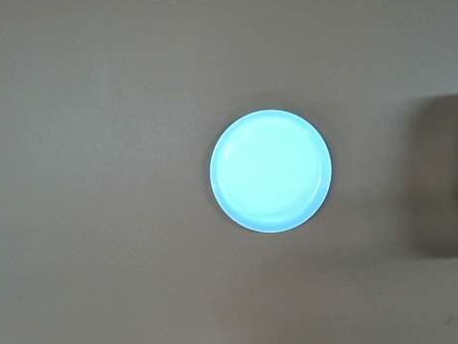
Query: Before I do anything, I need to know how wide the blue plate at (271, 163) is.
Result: About 18.6 cm
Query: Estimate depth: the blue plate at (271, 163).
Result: About 59.3 cm
